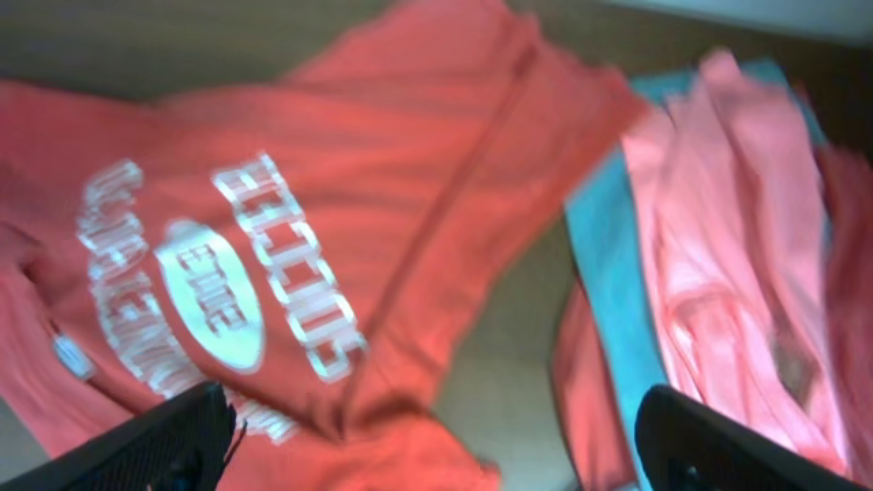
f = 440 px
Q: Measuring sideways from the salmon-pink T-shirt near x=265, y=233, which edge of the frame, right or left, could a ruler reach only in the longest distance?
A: right
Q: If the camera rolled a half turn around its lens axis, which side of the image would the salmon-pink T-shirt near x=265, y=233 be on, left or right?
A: right
